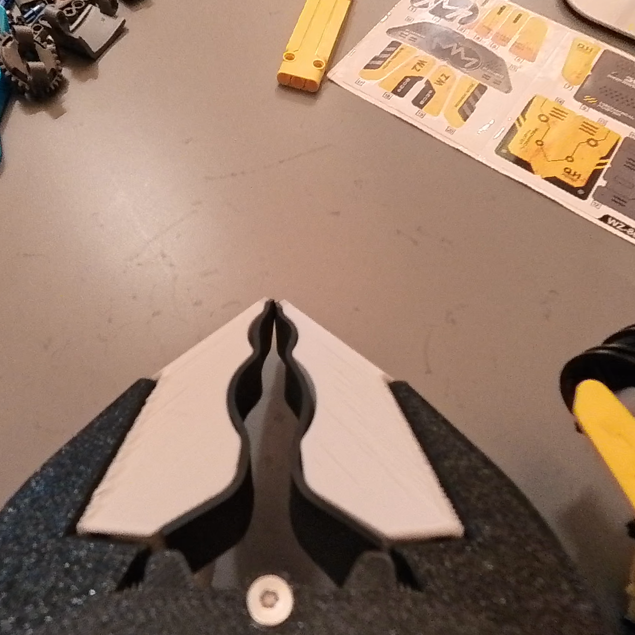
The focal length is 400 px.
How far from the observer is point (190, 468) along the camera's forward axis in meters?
0.07

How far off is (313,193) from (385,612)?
0.18 metres

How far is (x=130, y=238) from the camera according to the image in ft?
0.59

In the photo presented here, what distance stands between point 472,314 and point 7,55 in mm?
252

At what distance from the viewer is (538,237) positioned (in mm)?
208

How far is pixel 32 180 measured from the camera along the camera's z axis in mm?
185

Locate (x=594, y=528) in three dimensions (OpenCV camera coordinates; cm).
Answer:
(10.1, 7.9, 15.6)

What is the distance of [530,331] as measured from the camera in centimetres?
18.7

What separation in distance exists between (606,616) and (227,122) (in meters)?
0.26

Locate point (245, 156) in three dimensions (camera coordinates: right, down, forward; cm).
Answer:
(-3.8, -8.0, 20.7)

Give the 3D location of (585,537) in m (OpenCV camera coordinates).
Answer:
(0.097, 0.082, 0.154)

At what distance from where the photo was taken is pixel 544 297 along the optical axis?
19.5 centimetres

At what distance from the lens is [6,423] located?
0.460 feet

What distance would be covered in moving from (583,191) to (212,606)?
0.25m

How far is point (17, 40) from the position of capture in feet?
0.62

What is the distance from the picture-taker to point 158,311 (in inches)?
6.59
